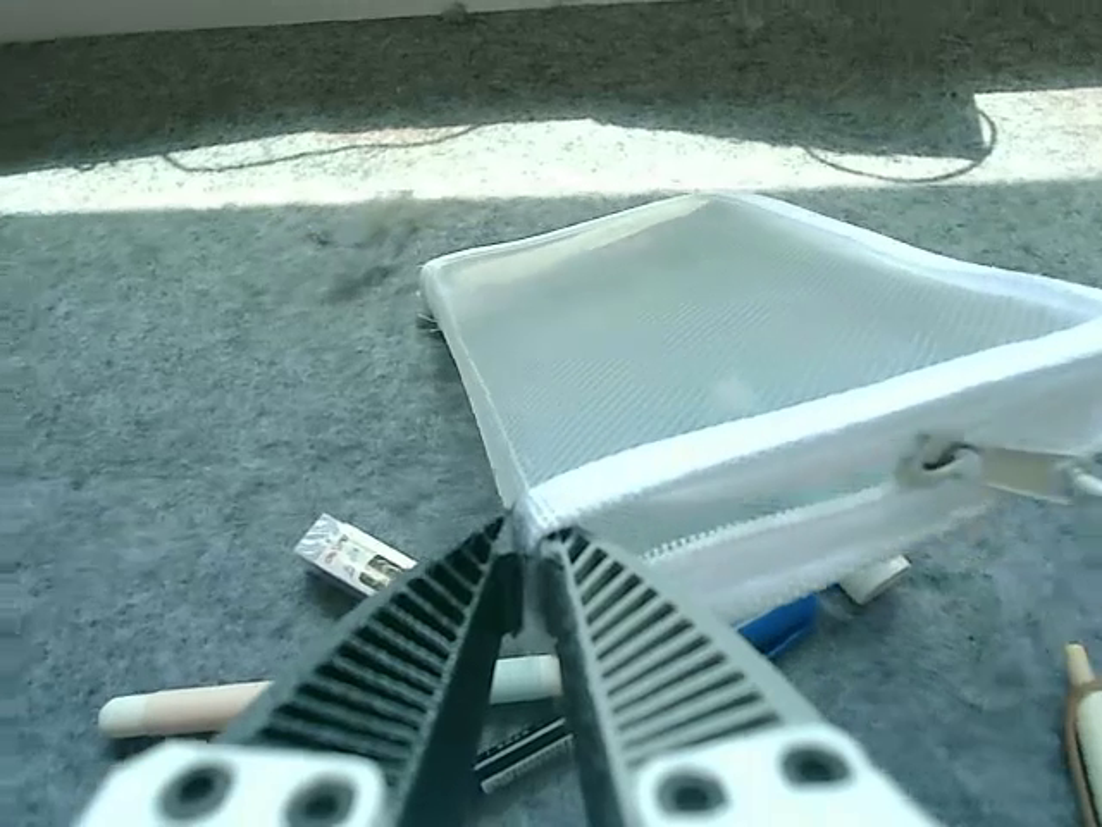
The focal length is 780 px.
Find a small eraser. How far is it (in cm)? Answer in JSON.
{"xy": [334, 547], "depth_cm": 25.1}
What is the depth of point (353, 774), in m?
0.073
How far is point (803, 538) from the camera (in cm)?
12.8
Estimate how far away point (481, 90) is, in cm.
41.5
